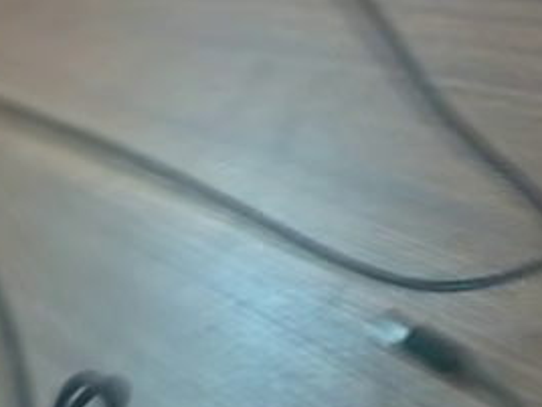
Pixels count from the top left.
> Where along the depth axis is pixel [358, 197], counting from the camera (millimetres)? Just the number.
275
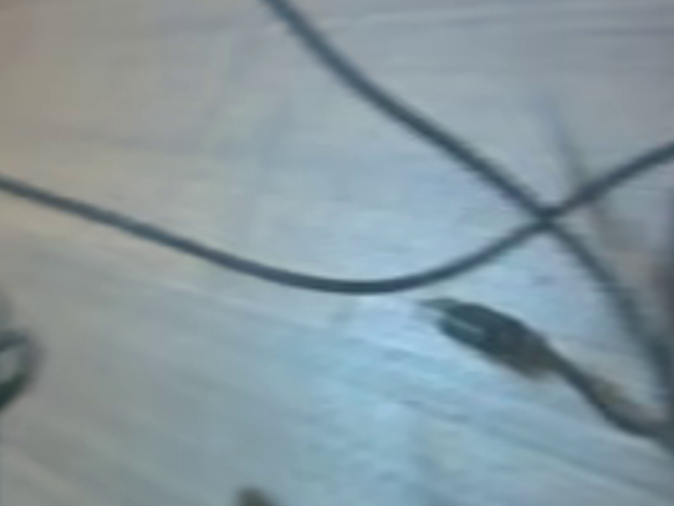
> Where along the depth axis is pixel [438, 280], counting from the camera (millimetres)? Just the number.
322
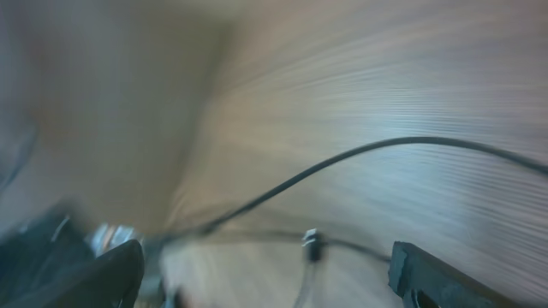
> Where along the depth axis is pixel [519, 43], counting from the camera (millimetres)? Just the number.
174
